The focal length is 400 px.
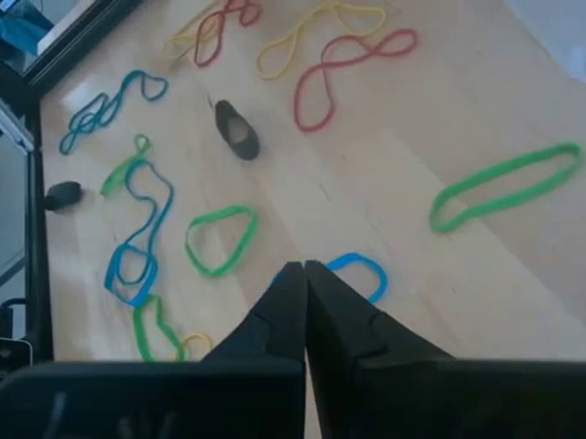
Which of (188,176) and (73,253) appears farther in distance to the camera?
(73,253)

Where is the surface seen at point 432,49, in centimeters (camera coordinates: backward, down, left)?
(-27.7, -11.6, -9.5)

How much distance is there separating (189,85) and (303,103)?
147mm

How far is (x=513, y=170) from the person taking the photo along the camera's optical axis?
8.63 inches

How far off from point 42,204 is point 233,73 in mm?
271

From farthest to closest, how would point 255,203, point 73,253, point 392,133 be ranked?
point 73,253
point 255,203
point 392,133

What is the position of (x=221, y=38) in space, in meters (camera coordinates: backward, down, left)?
(-0.404, -0.187, 0.074)

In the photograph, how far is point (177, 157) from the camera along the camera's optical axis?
0.354m

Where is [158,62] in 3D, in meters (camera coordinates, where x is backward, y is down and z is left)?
(-0.444, -0.180, 0.156)

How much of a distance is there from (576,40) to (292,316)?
0.843ft

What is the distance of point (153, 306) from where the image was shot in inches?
11.47

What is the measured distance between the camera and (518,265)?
19.8 cm

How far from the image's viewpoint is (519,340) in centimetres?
18.5

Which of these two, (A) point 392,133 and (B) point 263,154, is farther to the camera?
(B) point 263,154

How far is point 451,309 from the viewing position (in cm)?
20.3

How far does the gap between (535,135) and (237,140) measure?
0.640 feet

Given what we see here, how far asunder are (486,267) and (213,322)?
6.57 inches

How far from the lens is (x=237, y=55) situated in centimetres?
37.9

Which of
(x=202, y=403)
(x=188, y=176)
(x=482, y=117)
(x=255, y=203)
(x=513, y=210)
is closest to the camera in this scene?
(x=202, y=403)

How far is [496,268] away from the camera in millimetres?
202

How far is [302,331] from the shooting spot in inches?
2.66

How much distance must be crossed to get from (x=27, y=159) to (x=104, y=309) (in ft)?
1.005

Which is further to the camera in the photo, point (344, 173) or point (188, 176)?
point (188, 176)
